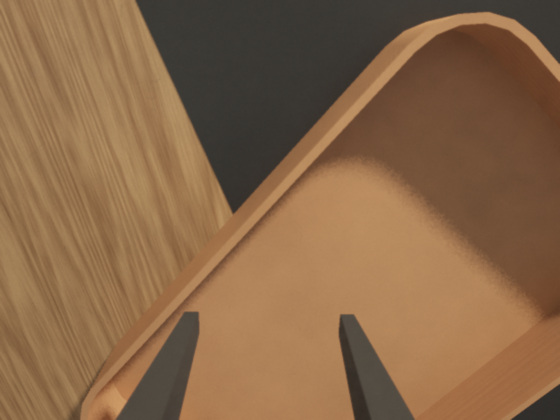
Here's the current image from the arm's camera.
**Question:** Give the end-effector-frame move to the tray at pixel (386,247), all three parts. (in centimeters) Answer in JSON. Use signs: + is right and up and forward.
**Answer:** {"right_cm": 5.7, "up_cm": 0.5, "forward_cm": 5.5}

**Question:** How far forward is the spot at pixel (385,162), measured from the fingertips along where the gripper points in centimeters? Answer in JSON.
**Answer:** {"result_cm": 5.5}

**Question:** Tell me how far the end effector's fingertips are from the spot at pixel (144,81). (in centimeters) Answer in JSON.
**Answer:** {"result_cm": 11.7}

